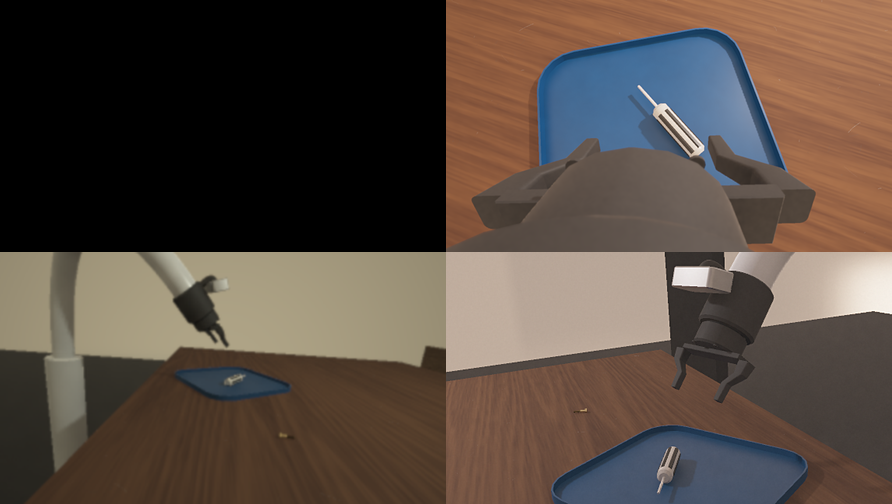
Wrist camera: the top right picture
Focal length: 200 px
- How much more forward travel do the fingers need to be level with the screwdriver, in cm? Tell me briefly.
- 7.7 centimetres more.
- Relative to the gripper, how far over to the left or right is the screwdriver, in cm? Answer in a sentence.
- I'd say 1.7 centimetres to the right.
